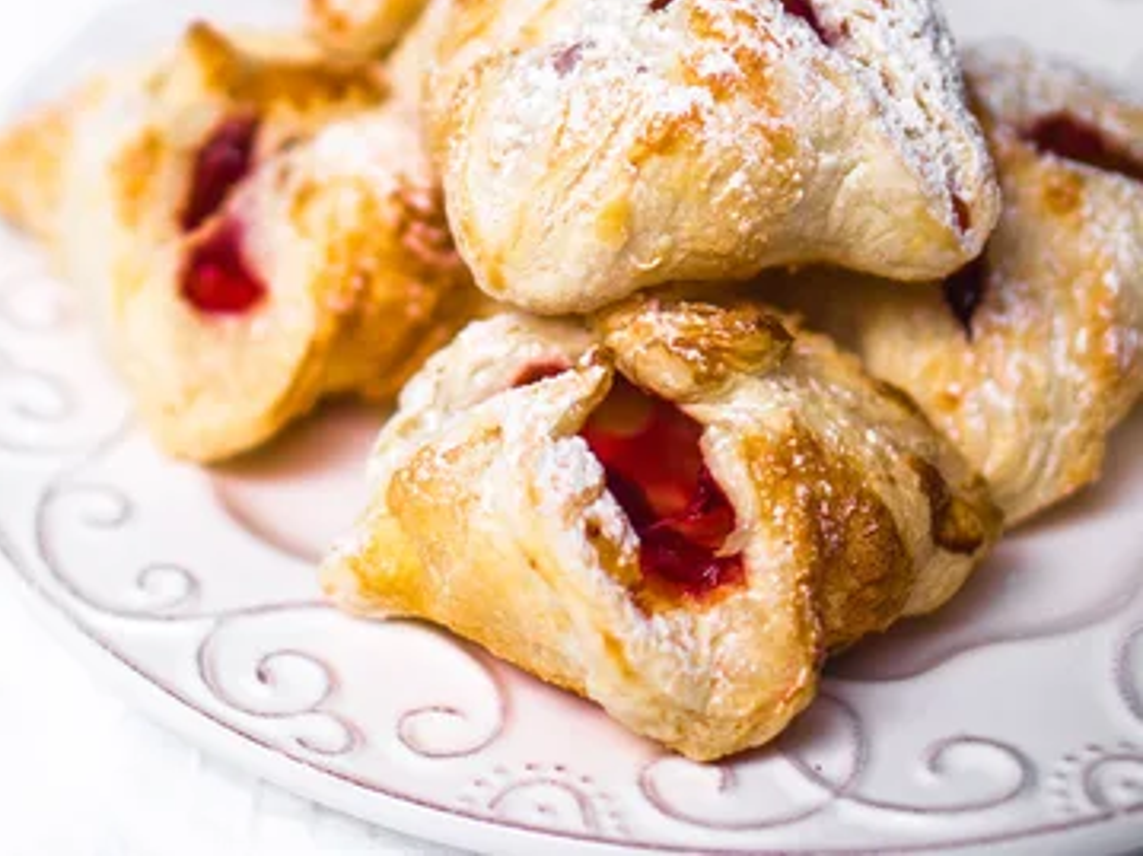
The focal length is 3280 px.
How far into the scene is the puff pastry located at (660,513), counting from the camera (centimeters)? The puff pastry located at (660,513) sits about 36.6 cm away.
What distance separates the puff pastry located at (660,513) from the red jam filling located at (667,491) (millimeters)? Approximately 4 mm.
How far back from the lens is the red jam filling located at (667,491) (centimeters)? 37.0 cm, roughly.
